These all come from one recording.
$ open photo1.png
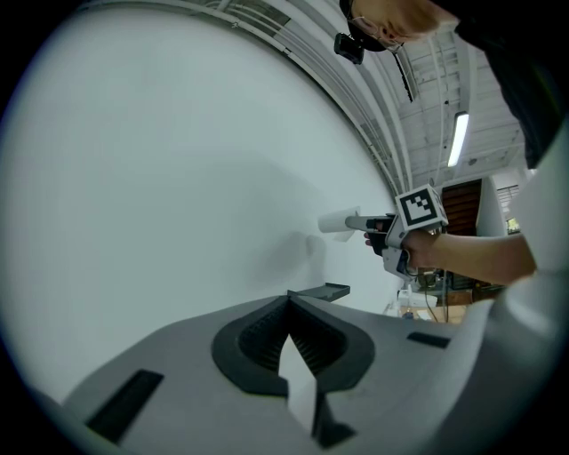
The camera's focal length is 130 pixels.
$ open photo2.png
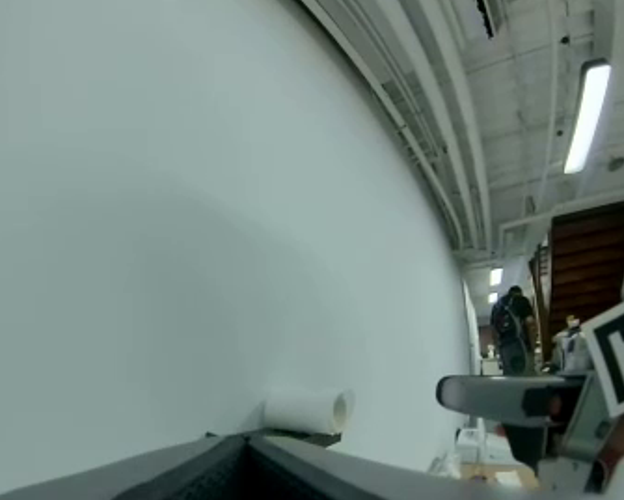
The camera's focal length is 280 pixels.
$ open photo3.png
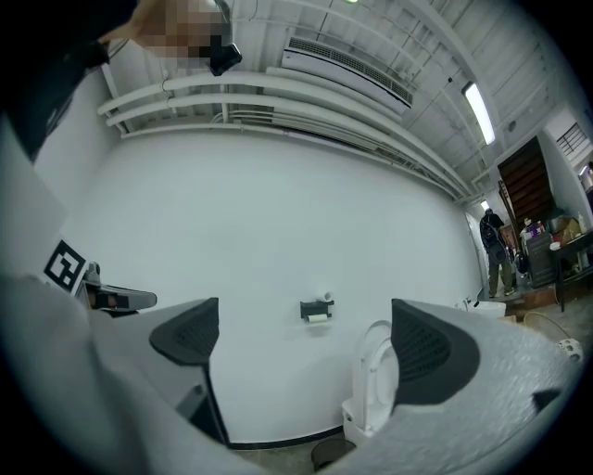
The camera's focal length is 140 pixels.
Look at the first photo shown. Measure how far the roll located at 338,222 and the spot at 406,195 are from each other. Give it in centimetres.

16.6 cm

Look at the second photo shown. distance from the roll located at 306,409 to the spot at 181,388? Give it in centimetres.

15.6 cm

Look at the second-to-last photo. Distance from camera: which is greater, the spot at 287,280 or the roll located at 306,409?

the spot at 287,280

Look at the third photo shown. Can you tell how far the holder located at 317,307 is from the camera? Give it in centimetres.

71.2 cm

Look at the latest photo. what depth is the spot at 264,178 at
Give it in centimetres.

100.2 cm

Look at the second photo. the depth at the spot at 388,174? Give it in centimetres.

138.6 cm

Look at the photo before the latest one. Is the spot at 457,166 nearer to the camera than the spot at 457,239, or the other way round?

the spot at 457,166

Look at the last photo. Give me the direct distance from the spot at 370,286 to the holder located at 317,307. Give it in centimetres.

43.7 cm

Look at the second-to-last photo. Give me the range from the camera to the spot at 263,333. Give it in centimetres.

37.8 cm

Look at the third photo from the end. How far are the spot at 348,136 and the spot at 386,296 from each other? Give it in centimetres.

153.0 cm

